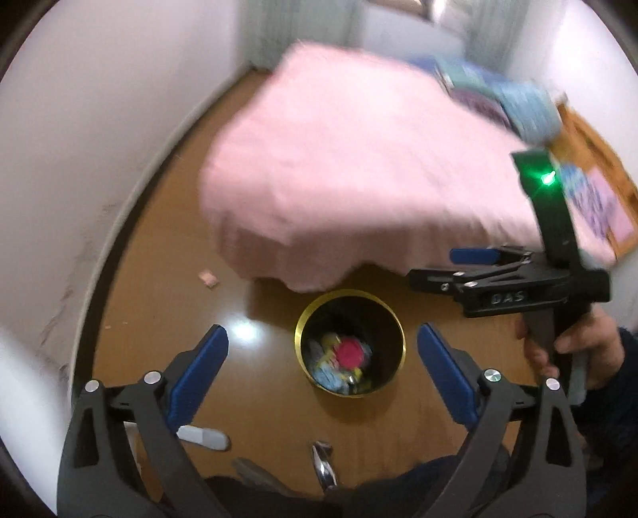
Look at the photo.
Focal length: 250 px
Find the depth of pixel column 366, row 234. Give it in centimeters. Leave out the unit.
47.3
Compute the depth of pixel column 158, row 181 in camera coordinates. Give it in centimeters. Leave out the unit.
97.5
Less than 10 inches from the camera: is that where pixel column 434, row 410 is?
no
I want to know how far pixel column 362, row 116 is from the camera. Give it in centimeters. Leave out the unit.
72.7
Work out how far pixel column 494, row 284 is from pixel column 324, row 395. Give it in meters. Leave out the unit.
0.653
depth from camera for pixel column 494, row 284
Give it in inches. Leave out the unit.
4.9
